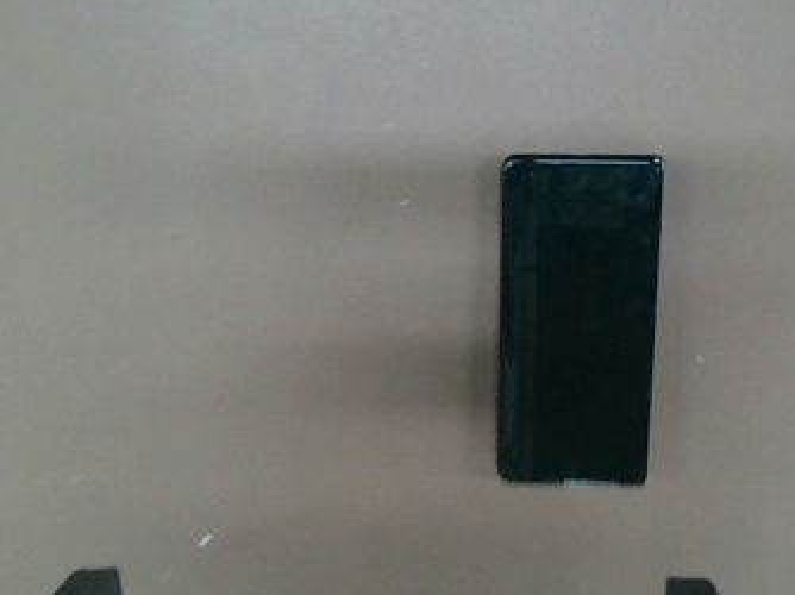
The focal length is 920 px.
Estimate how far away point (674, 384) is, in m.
0.440
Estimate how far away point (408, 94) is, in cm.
40.7
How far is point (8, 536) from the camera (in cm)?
45.8
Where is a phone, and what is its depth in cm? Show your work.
Location: (584, 320)
Edges: (575, 481), (582, 155)
Size in the image = sqrt((582 - 575)**2 + (481 - 155)**2) = 326 px
True size ~ 15.3 cm
Depth = focal length * true size / size in the image = 920 * 15.3 / 326 = 43.2 cm
